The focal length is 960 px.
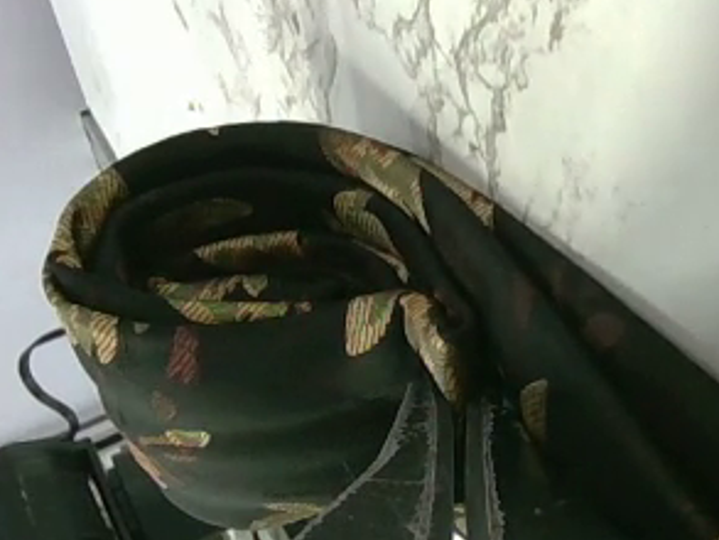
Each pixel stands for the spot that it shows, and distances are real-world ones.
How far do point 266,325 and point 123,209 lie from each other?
3.7 centimetres

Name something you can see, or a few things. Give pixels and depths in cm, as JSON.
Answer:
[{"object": "loose coil", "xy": [226, 315], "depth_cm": 14.5}]

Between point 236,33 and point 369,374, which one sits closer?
point 369,374

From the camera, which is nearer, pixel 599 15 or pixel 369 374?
pixel 599 15

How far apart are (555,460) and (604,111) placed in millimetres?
43

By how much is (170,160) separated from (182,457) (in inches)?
1.92

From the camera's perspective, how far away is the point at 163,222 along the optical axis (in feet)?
0.542

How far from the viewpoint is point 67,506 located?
18.80 inches

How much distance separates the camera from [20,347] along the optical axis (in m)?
0.812

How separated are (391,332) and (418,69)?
3.8 cm

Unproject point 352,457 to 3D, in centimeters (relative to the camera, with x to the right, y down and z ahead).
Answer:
(-0.1, 3.0, 15.2)

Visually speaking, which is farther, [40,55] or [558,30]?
[40,55]

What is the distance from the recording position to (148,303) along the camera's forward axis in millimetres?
147

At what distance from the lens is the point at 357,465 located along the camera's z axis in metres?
0.153

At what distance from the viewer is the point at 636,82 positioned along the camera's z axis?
0.091 meters

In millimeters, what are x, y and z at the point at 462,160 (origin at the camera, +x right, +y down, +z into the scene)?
(15, -16, 136)

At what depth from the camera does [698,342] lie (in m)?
0.098

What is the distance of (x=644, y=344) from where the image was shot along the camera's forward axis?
10.5cm
